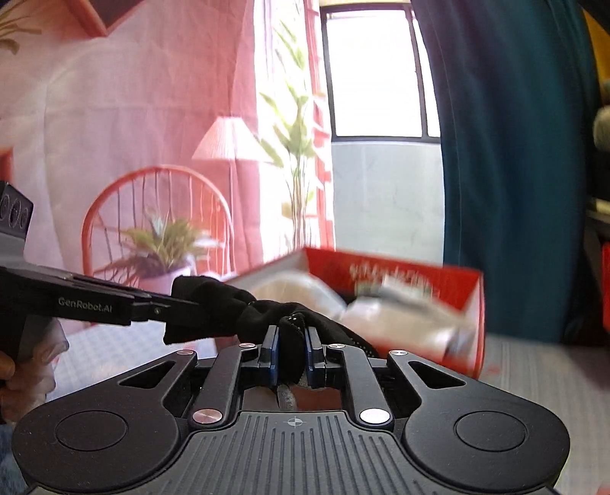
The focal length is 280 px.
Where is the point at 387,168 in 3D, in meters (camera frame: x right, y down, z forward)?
(0.685, -0.703, 1.885)

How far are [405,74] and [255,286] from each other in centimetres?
217.7

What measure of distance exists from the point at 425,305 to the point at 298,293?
0.449 feet

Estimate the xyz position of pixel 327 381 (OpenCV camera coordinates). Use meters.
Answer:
(0.012, 0.039, 0.092)

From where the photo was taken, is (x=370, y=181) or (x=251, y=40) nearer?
(x=251, y=40)

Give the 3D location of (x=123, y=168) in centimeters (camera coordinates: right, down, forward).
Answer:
(-35.7, -20.7, 50.3)

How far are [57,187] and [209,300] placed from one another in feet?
1.570

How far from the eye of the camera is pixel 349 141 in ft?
6.395

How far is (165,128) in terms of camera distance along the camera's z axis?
0.554 m

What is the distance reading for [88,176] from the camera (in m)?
0.445

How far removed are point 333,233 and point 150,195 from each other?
2.498 feet

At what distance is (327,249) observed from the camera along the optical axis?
0.481 metres

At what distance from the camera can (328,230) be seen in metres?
1.124

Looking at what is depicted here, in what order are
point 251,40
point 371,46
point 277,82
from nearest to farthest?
point 251,40, point 277,82, point 371,46

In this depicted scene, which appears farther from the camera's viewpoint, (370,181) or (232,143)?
(370,181)

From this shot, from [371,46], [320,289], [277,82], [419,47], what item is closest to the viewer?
[320,289]

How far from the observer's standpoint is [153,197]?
57.5cm

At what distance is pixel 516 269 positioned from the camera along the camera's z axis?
380 millimetres

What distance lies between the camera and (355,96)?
188.6 centimetres

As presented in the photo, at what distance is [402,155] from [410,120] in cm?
31.6

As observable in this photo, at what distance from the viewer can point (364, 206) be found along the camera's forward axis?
2.026 m

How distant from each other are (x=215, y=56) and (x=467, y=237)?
745mm
